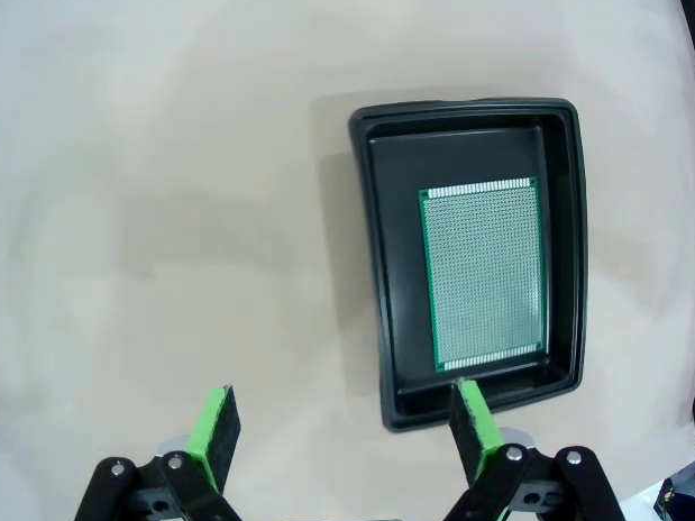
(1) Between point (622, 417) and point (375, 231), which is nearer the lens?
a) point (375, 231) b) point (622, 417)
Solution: a
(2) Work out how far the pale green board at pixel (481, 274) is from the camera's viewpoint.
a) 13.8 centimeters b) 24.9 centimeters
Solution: b
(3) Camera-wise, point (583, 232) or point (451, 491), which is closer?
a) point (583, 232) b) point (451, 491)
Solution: a
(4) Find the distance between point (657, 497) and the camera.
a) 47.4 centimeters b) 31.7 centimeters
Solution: a
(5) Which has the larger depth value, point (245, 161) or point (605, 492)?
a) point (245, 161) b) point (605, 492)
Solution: a
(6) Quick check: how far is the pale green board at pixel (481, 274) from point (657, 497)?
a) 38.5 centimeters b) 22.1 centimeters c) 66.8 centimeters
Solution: c
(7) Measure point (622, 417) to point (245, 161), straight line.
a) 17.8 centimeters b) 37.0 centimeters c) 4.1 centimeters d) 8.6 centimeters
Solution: b
